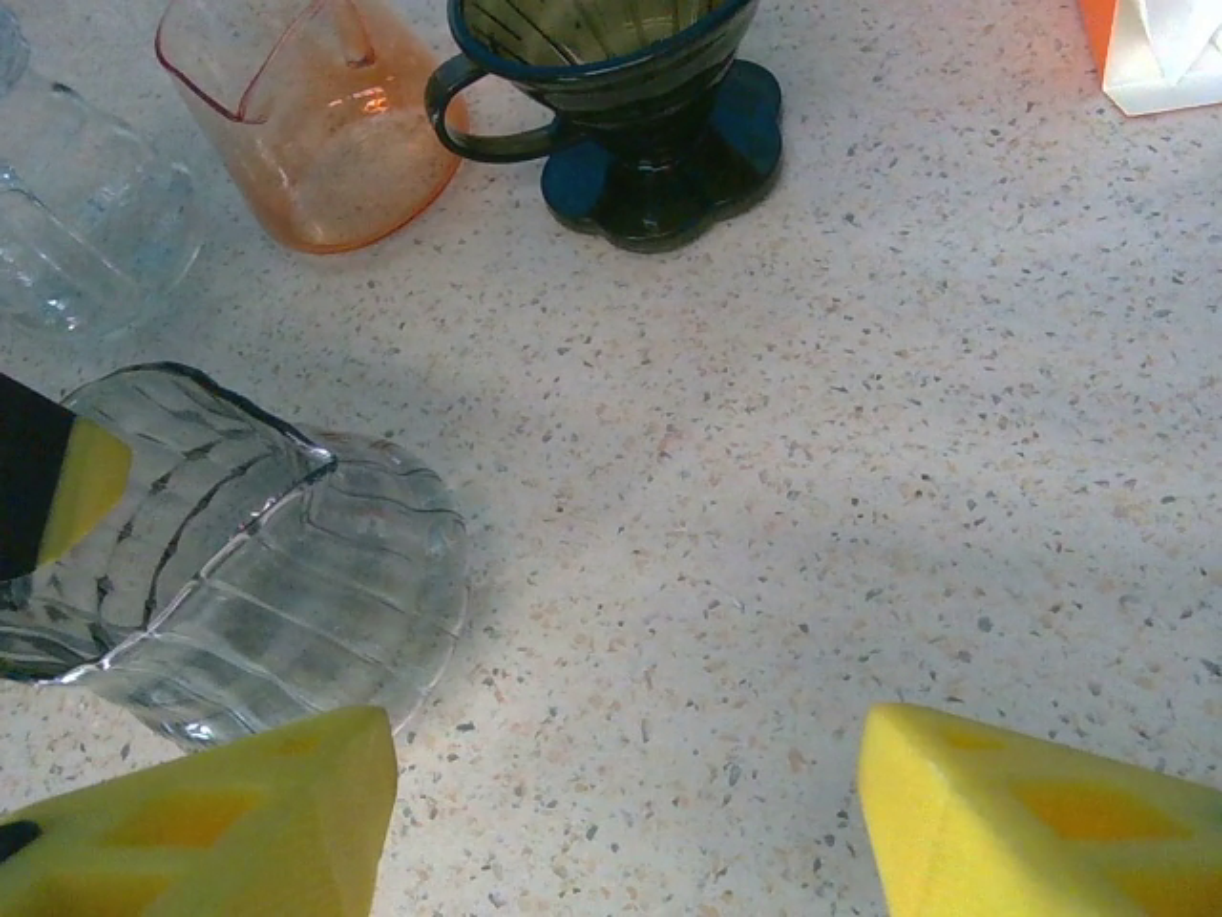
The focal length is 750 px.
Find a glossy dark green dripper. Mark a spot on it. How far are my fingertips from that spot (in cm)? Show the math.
Where the fingertips would meet: at (624, 743), depth: about 9.3 cm
Glossy dark green dripper: at (659, 144), depth: about 25.6 cm
Forward = object depth - fingertip depth = 25.6 - 9.3 = 16.3 cm
Right of the fingertips: about 1.4 cm
Down from the fingertips: about -14.5 cm
Total distance = sqrt(forward^2 + right^2 + down^2) = sqrt(16.3^2 + 1.4^2 + (-14.5)^2) = 21.9 cm
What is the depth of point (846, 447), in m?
0.227
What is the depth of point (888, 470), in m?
0.220
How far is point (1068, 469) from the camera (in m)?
0.207
